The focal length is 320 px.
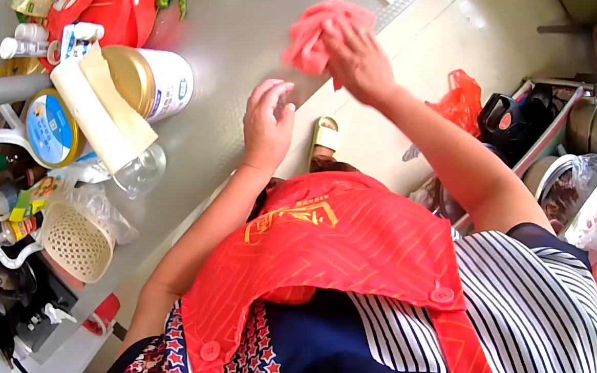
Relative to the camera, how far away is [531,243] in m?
0.207

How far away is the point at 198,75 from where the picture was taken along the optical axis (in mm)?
548

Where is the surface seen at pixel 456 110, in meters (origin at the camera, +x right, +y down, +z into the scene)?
(0.708, -0.327, 1.244)

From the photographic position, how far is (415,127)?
42.4cm

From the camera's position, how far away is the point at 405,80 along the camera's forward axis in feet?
4.399

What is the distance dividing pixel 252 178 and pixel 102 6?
0.359 metres

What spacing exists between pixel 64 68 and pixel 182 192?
370mm

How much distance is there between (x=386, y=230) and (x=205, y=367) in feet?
0.572

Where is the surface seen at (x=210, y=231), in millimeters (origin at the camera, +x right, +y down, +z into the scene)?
(-113, 59, 395)

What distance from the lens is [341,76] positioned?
19.06 inches

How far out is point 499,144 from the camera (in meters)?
1.166

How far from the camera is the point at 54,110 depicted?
0.362 m

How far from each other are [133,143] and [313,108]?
1.012 m

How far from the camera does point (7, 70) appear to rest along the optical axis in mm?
396

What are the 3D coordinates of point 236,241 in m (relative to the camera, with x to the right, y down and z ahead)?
(-0.060, 0.054, 0.300)

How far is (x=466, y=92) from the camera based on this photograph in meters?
1.238

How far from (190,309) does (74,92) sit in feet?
1.090
